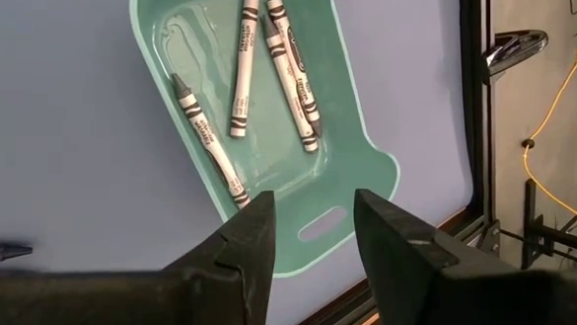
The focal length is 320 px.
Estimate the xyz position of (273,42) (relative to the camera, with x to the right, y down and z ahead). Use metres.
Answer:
(-0.009, -0.071, 0.192)

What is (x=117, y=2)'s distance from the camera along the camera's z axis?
153 mm

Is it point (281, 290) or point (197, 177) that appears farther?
point (281, 290)

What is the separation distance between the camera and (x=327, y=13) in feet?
0.578

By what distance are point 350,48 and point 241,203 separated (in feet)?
0.429

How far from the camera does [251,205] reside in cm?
9.4

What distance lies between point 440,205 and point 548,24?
7.390 feet

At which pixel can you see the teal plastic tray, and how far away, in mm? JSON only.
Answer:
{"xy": [353, 126], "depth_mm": 204}

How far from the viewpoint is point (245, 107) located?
190mm

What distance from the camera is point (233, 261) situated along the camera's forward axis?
0.063 meters

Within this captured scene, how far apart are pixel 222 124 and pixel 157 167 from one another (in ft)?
0.143

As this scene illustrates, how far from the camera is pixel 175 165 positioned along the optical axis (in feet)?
0.604

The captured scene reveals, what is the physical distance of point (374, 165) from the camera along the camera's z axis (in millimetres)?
203

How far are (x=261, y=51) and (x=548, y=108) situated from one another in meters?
2.568

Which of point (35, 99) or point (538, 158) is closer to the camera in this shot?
point (35, 99)

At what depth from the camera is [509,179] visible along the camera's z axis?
80.65 inches

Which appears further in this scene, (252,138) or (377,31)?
(377,31)

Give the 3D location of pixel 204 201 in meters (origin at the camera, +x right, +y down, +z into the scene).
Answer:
(-0.051, 0.023, 0.198)
